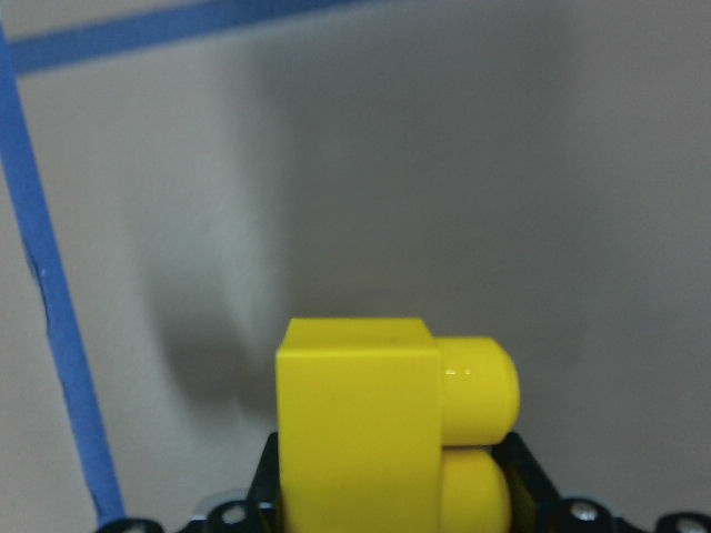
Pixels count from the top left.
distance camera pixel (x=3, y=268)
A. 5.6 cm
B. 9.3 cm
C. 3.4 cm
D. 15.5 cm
D.

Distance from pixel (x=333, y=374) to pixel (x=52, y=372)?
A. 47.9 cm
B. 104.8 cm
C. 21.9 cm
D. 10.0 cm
D.

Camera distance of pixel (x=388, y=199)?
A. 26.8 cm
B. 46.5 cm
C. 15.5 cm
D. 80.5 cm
C.

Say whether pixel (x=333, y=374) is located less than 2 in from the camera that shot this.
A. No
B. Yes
A.

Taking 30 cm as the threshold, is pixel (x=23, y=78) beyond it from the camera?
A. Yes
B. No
B.

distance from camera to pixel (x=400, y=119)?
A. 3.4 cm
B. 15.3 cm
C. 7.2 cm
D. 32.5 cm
B.

